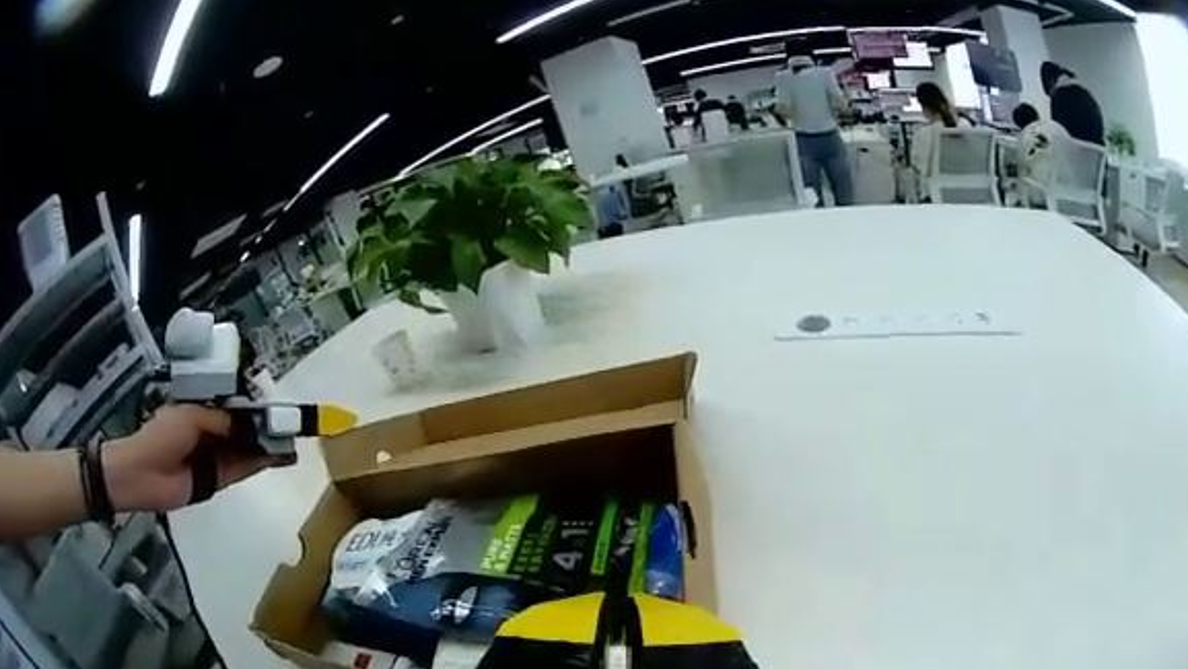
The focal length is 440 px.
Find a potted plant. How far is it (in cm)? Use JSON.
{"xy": [466, 233], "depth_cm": 54.5}
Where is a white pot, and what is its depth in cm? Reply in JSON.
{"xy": [499, 315], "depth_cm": 64.1}
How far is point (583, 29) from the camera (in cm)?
384.6
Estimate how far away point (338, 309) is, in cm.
443.5
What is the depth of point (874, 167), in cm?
225.2
